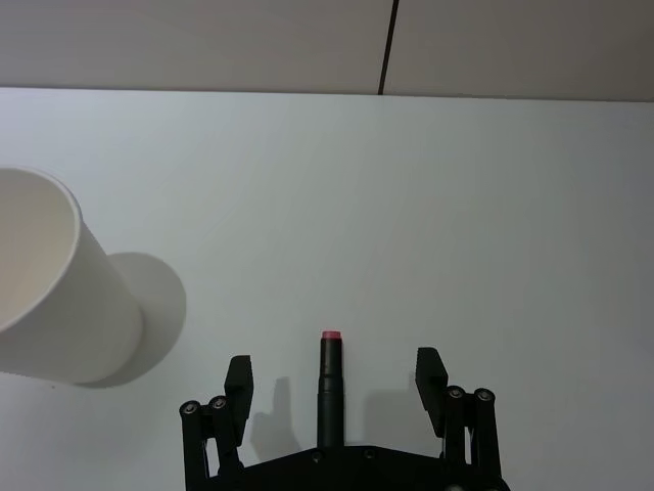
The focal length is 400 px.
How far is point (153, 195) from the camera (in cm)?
37.6
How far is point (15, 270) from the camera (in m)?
0.24
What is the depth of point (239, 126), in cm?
40.5
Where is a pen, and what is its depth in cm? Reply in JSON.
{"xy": [327, 394], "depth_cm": 27.2}
